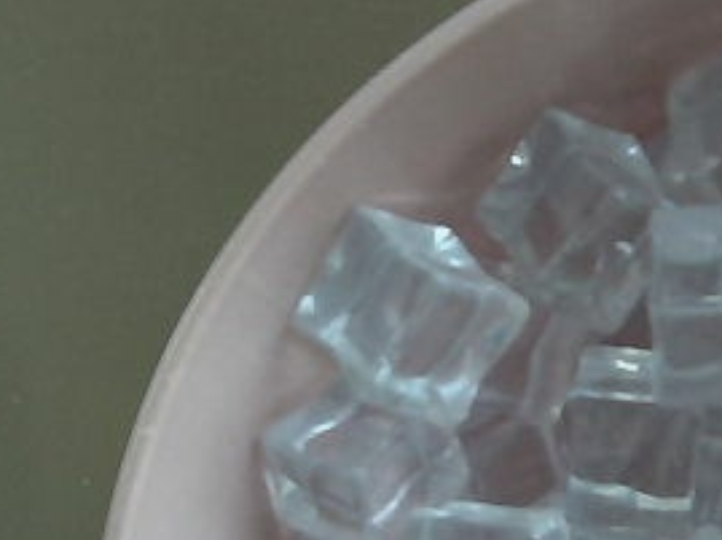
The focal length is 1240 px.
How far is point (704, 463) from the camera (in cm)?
19.1
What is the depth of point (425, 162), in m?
0.188
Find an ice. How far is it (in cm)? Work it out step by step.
Pixel: (406, 310)
Opposite edges: (325, 263), (489, 366)
Size in pixels = sqrt((489 - 325)^2 + (366 - 263)^2) = 194 px
Real size ≈ 3.0 cm
Distance = focal length * real size / size in pixels = 1240 * 3.0 / 194 = 19.2 cm
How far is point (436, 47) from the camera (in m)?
0.176
